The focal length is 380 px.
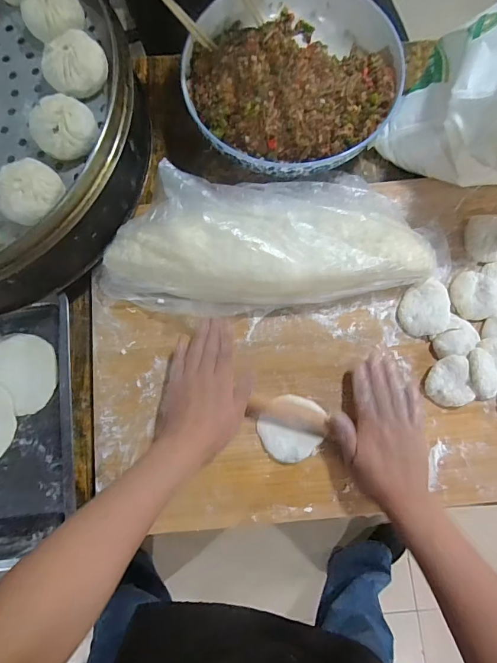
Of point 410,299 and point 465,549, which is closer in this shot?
point 465,549

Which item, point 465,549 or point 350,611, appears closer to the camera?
point 465,549

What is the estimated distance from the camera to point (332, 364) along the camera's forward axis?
50.1 centimetres

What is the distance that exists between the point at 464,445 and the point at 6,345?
0.620 m

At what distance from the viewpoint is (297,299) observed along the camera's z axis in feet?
1.628

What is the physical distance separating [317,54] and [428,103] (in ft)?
0.531

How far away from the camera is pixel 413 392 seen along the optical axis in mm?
471

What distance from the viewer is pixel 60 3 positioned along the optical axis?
419 mm

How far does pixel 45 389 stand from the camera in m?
0.522

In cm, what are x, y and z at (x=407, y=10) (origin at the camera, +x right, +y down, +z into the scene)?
(66.1, -133.6, 158.8)

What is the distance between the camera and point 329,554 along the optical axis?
1120mm

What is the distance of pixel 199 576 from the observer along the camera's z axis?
1098 mm

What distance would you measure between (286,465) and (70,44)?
1.757ft

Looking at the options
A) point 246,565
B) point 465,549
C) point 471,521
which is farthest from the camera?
point 471,521

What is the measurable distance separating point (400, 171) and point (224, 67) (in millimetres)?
289

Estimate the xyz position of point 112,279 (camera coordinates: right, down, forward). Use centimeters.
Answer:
(-17.9, -6.8, 50.0)

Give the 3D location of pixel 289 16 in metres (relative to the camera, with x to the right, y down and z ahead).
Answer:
(0.061, -0.469, 0.569)

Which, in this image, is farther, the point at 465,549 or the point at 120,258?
the point at 120,258

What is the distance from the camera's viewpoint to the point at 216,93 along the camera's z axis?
1.631ft

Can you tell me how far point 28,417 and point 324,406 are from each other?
400 mm

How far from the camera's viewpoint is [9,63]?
45.2 centimetres

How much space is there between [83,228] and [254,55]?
297mm

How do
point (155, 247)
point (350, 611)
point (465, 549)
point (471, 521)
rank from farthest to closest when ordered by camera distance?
1. point (471, 521)
2. point (350, 611)
3. point (155, 247)
4. point (465, 549)
